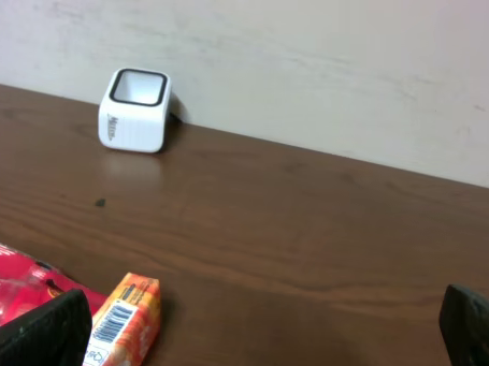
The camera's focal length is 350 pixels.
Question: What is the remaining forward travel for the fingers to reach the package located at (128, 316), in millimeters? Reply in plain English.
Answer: Measured along the approach axis, the fingertips are short of the package located at (128, 316) by 90 millimeters.

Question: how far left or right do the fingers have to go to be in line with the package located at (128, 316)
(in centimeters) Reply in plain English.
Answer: The side offset from the fingertips to the package located at (128, 316) works out to 8.2 centimeters left.

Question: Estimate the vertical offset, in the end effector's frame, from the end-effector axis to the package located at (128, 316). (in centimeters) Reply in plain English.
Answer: For the arm to point straight at the package located at (128, 316), its up/down shift in the gripper's frame is 8.7 centimeters down.

